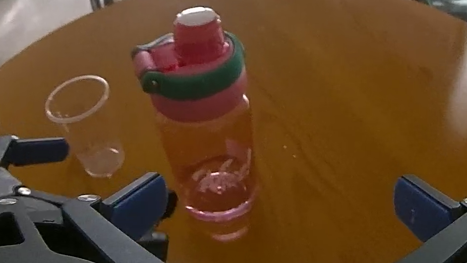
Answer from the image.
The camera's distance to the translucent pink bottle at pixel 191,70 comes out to 21.8cm.
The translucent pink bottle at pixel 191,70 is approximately 6.6cm in width.
